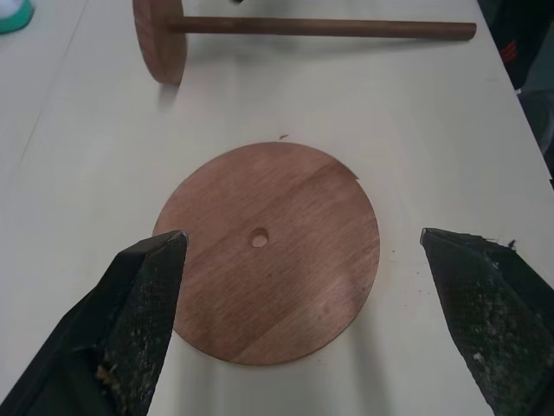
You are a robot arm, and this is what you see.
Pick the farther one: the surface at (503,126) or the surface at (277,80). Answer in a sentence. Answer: The surface at (277,80) is more distant.
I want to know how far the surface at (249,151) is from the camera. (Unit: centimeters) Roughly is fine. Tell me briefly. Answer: Approximately 24 cm.
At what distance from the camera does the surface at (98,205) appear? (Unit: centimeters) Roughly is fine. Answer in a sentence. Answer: The camera is 25 cm from the surface at (98,205).
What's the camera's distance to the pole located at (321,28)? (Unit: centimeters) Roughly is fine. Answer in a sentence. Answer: It's roughly 26 cm from the lens.
